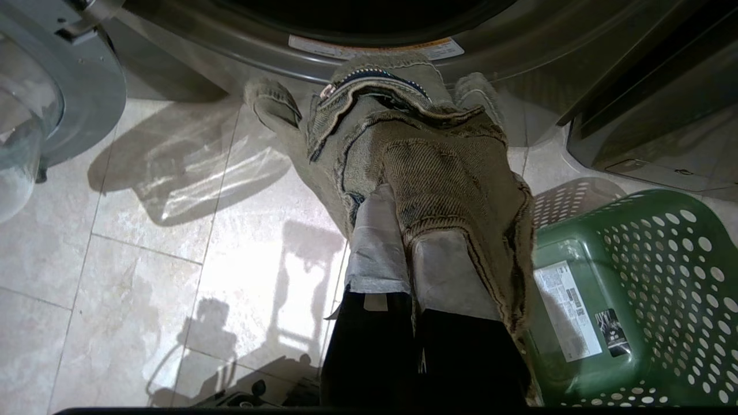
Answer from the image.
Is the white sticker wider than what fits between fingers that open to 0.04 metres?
Yes.
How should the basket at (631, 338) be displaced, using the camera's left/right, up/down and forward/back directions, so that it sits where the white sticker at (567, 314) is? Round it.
0.10 metres to the left, 0.03 metres up, 0.04 metres forward.
